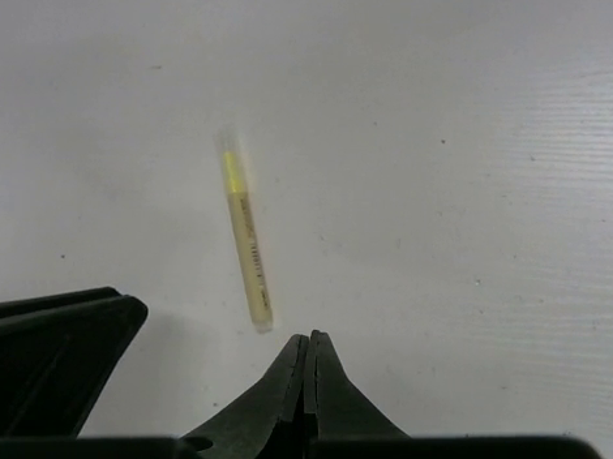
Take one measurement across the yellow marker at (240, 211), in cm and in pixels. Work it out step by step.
Actual size ~ 12.2 cm
Edges: (224, 129), (264, 331)
Size in the image = sqrt((264 - 224)**2 + (331 - 129)**2) = 206 px
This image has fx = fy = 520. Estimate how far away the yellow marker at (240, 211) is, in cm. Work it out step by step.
Distance = focal length * actual size / size in the image = 520 * 12.2 / 206 = 30.8 cm
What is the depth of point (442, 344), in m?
0.26
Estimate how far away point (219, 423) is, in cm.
8.4
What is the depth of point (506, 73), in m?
0.25
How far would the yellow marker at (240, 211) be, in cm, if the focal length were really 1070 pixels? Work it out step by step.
Distance = focal length * actual size / size in the image = 1070 * 12.2 / 206 = 63.4 cm
